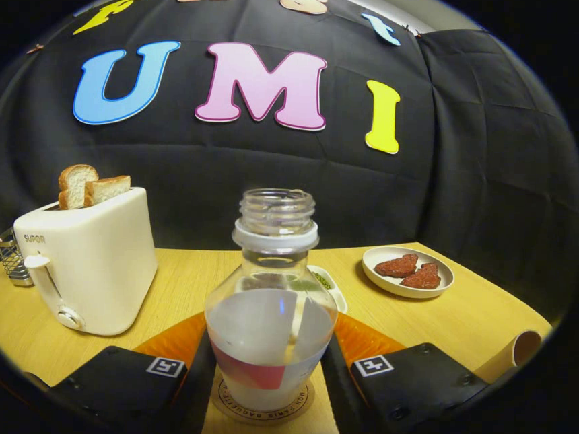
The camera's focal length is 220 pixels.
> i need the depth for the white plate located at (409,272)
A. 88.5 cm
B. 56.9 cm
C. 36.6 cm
C
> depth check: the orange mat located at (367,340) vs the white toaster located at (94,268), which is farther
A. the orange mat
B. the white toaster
B
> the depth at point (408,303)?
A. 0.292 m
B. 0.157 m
A
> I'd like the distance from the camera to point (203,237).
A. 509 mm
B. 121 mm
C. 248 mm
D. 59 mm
A
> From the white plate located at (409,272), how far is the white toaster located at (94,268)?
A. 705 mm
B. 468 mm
B
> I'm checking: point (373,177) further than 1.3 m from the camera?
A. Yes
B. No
B
